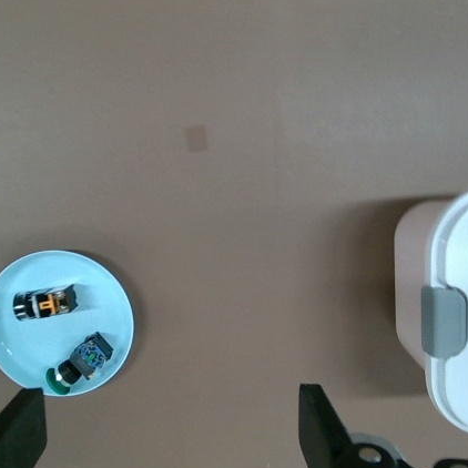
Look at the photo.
How far does the arm still need to advance before the fingertips are even with the blue plate near 110,298? No need to be exact. Tell me briefly.
Roughly 37 cm ahead of the tips.
From the wrist camera view, how far is the orange switch near 46,303 from the fingertips? No need to be exact. Tell me briefly.
roughly 38 cm
What lateral correction lines the TCP up with the blue plate near 110,298? No need to be exact. Tell me briefly.
Estimate: 10 cm to the left.
